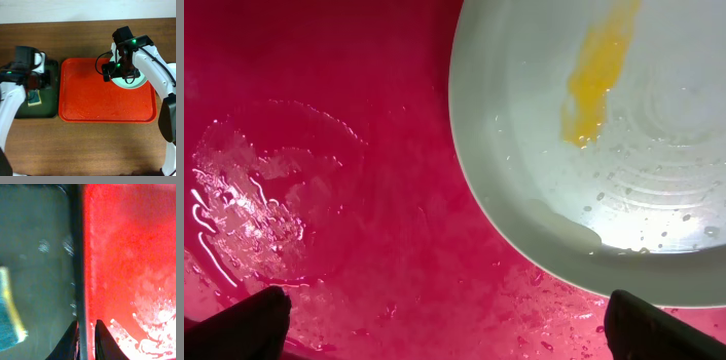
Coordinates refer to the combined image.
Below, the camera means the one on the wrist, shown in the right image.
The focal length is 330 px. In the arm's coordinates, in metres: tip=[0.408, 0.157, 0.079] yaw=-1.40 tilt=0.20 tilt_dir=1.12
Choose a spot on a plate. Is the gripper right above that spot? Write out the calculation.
Plate: pixel (654, 176)
Going straight down, the gripper lands at: (471, 202)
Error right in the picture ≈ 0.083 m
Error up in the picture ≈ 0.020 m
Picture right, in the arm's axes = (cos(yaw), sin(yaw)) = (cos(-1.40), sin(-1.40)) = (0.170, -0.985)
Picture up, in the arm's axes = (-sin(yaw), cos(yaw)) = (0.985, 0.170)
Move = error right × picture right + error up × picture up = 0.083 × (0.170, -0.985) + 0.020 × (0.985, 0.170) = (0.034, -0.078) m
Target = tip + move = (0.408, 0.157) + (0.034, -0.078) = (0.442, 0.079) m
Length of the move = √(0.034² + (-0.078)²) = 0.085 m
Lined up (within 0.02 m)? 0.085 ≥ 0.02, so no
